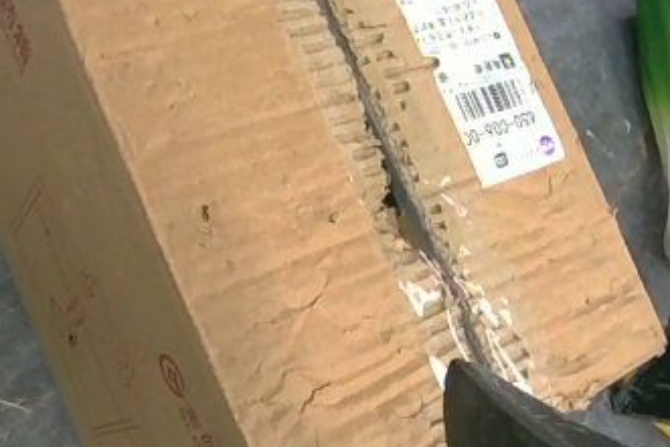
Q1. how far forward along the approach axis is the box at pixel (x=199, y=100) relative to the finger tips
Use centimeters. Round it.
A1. Something like 12 cm.

